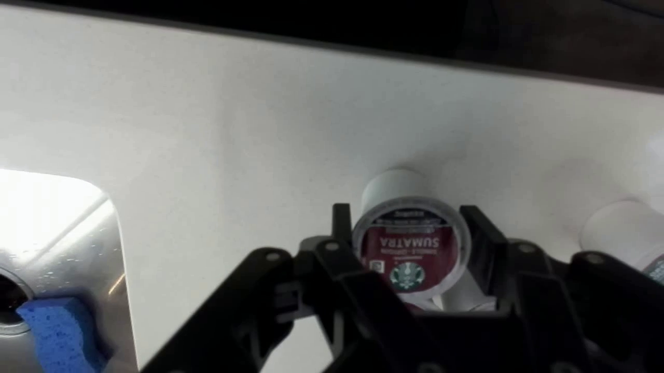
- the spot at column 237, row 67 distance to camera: 7 in
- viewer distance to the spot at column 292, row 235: 8 in
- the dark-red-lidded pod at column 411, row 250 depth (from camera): 6 in
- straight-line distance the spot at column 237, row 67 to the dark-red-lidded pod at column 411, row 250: 4 in
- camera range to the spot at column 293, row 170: 8 in
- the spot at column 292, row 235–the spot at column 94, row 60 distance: 5 in
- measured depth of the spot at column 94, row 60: 7 in
